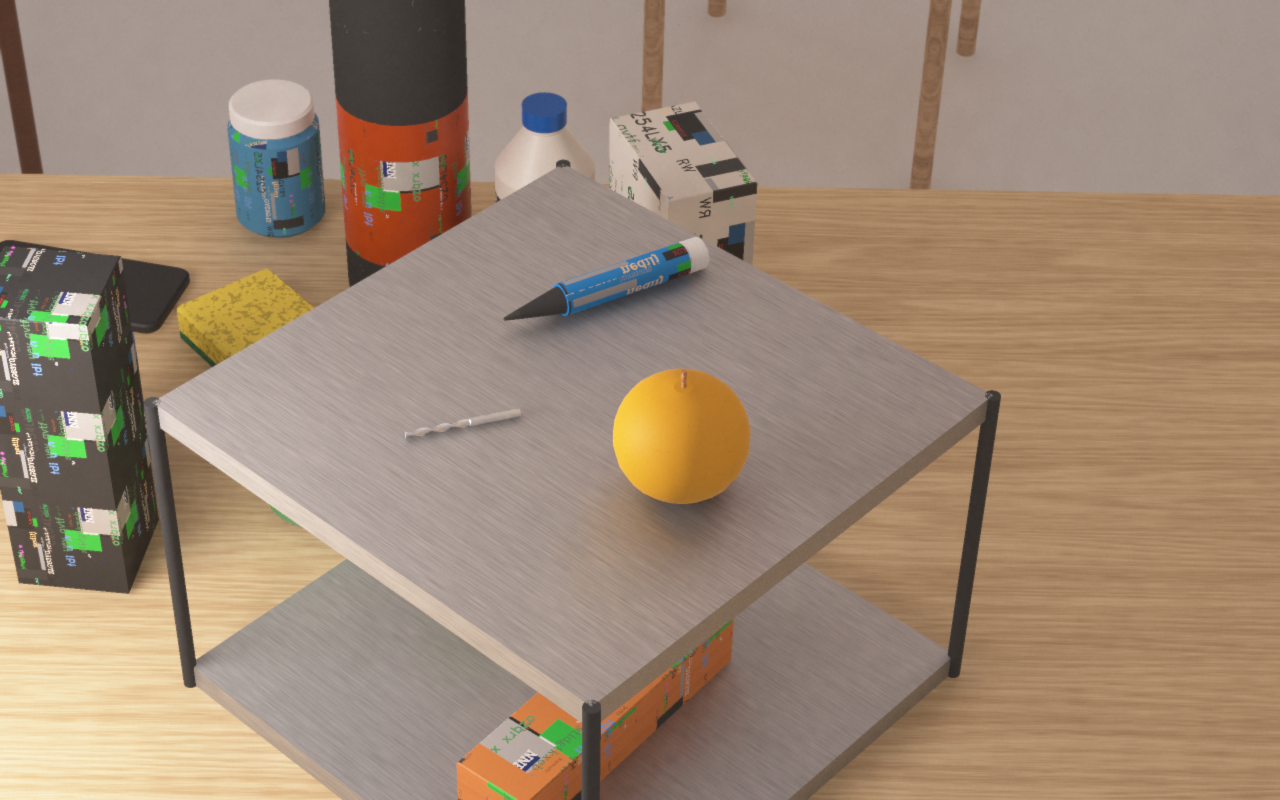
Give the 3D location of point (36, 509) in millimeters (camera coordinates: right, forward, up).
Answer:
(-355, 1420, -64)

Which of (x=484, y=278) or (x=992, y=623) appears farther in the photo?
(x=992, y=623)

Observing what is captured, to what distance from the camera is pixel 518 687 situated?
1.383 meters

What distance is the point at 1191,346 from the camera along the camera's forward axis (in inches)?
65.61

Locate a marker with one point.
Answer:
[617,280]

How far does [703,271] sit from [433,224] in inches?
12.72

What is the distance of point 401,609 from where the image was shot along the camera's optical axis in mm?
1430

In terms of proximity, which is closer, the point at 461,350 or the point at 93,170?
the point at 461,350

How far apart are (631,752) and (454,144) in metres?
0.467

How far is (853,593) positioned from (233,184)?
22.67 inches

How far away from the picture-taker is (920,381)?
4.246 ft

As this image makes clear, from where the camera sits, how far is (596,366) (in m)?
1.299

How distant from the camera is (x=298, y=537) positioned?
1499 mm

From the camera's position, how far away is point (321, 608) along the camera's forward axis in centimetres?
142.9

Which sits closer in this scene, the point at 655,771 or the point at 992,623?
the point at 655,771

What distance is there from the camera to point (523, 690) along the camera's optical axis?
138.1 centimetres

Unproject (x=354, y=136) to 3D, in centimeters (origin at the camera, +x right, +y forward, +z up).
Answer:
(-18.9, 159.6, 17.4)

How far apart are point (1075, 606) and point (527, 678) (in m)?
0.459

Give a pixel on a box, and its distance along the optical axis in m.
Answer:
(72, 422), 1.373 m
